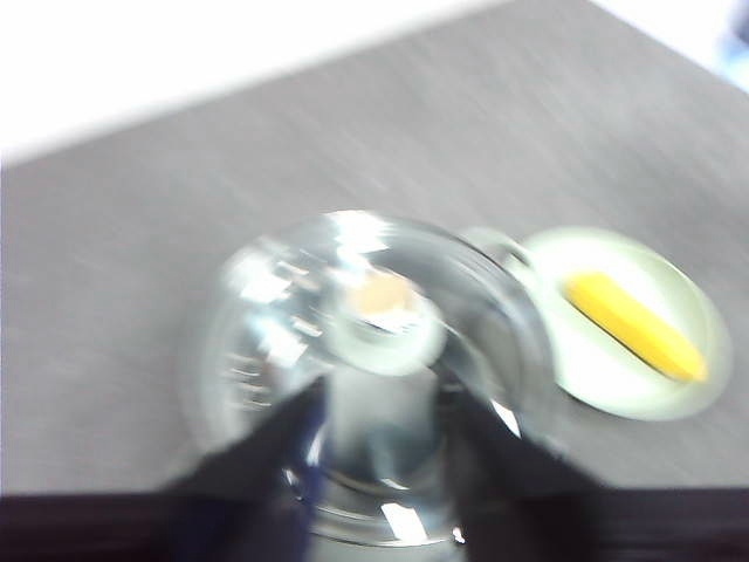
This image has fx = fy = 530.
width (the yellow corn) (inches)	1.6
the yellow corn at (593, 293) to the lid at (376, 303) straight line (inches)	12.0
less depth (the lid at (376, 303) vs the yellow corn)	lid
